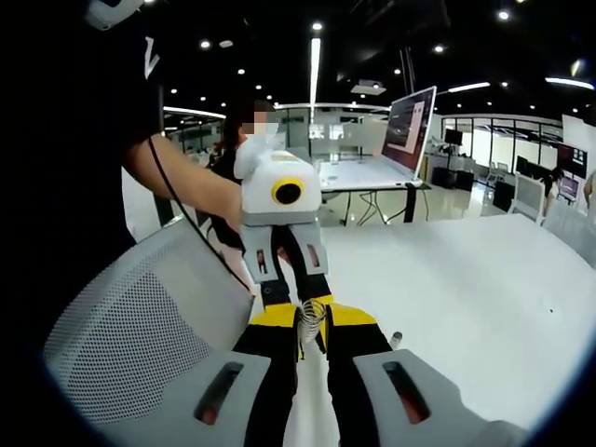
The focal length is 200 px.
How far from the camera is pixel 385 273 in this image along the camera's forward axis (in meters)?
0.36

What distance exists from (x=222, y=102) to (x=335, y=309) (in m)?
6.19

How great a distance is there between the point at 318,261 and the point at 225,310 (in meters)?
0.17

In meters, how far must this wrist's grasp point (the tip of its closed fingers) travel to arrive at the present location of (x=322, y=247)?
0.08

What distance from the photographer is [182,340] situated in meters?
0.16

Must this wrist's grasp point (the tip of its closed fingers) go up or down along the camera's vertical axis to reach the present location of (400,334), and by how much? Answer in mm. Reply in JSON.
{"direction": "down", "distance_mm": 64}

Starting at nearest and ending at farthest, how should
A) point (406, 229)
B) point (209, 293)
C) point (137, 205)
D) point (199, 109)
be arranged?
point (209, 293) < point (406, 229) < point (137, 205) < point (199, 109)

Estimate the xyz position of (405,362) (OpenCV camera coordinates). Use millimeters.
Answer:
(34, 49, 48)

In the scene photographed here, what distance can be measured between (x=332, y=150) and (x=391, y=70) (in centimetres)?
288.9

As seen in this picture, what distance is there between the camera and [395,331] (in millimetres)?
233

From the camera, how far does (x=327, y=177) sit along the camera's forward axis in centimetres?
53.4

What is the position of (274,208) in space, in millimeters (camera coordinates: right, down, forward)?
(-29, -10, 174)

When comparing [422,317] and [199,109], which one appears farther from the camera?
[199,109]

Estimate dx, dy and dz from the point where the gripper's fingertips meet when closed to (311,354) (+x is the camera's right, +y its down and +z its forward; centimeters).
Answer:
(0.3, 11.4, 8.8)

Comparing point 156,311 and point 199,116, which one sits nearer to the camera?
point 156,311

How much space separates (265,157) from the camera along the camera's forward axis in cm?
16.5

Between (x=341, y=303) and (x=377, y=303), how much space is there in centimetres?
6.1

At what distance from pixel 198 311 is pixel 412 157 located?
549 mm

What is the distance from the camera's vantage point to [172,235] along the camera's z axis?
0.685ft

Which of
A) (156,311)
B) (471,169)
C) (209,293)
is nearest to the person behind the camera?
(156,311)

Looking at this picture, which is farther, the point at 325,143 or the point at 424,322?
the point at 325,143

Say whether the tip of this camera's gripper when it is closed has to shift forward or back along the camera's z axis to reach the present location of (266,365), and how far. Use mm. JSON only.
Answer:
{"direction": "back", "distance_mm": 72}

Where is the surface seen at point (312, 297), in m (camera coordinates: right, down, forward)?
(0.005, 0.068, 0.164)

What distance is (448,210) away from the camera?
271.7 cm

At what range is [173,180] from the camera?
244 millimetres

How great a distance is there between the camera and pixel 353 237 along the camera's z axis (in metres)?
0.52

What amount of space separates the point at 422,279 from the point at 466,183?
511.5 cm
